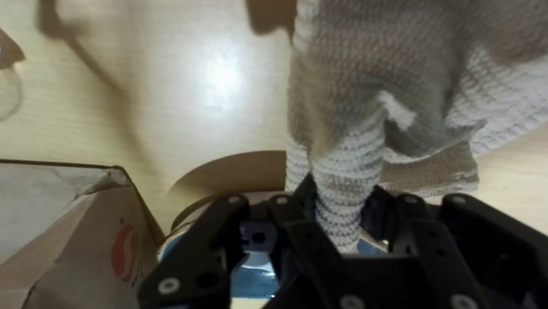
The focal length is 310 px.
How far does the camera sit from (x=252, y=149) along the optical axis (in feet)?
0.696

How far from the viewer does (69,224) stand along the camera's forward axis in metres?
0.190

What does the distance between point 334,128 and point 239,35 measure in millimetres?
67

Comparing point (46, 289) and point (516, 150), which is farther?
point (516, 150)

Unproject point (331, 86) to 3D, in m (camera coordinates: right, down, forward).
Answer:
(0.022, -0.027, 0.123)

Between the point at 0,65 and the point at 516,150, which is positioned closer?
the point at 0,65

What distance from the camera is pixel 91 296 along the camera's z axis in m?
0.190

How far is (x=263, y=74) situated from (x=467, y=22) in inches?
3.71

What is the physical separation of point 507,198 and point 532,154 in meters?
0.061

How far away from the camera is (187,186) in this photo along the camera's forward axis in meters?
0.241

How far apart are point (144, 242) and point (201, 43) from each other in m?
0.187

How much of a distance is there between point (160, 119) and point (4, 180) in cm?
11.4

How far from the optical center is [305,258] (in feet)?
0.285

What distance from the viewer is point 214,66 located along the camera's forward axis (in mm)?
163

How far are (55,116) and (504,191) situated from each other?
13.40 inches

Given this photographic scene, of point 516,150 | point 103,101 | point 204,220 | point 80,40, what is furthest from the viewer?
point 516,150

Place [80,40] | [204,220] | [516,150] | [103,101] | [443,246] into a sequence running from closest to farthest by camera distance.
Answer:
[443,246], [204,220], [80,40], [103,101], [516,150]

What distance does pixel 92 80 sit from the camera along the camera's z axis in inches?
6.53

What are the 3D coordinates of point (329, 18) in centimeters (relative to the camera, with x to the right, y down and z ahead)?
(2.0, -5.2, 12.0)

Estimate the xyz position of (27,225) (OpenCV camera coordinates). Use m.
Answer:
(-0.158, 0.044, 0.200)

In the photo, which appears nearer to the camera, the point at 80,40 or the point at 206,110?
the point at 80,40

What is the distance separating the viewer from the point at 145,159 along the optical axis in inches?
8.50

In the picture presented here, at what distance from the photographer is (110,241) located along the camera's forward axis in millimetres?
212
